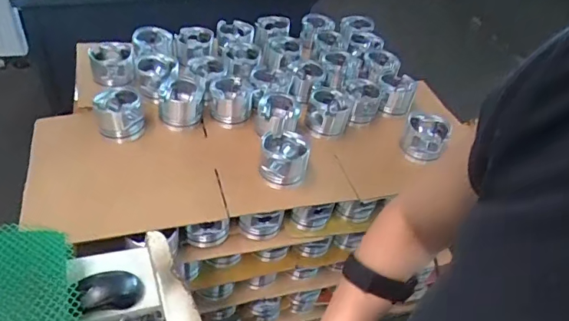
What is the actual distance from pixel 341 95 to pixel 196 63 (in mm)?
425

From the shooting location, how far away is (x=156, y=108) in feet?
3.903

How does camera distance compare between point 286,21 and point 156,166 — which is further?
point 286,21

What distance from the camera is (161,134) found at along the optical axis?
1157 mm

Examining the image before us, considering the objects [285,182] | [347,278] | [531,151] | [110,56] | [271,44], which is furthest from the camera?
[271,44]

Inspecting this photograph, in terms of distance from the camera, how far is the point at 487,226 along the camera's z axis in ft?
0.866

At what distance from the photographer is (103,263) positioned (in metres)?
0.781

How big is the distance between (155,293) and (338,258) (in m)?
0.619

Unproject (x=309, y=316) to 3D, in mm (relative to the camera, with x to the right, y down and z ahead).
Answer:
(76, 475, 1404)

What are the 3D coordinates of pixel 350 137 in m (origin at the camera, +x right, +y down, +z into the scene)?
(0.184, -0.063, 1.287)

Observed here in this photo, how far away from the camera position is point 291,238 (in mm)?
1126

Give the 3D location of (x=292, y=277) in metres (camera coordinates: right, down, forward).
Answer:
(0.022, 0.318, 1.248)

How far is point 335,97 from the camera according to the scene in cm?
125.9

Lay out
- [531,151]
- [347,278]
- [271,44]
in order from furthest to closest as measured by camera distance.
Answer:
1. [271,44]
2. [347,278]
3. [531,151]

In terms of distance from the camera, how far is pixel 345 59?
4.957 ft

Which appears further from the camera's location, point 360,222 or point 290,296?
point 290,296

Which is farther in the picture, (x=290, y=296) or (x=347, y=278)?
(x=290, y=296)

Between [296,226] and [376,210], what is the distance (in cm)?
22.7

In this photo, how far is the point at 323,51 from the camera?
1529 millimetres

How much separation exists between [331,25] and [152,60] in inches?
25.19

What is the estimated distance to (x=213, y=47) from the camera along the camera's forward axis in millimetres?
1377

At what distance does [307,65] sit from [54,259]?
932 mm

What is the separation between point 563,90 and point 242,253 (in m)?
0.941
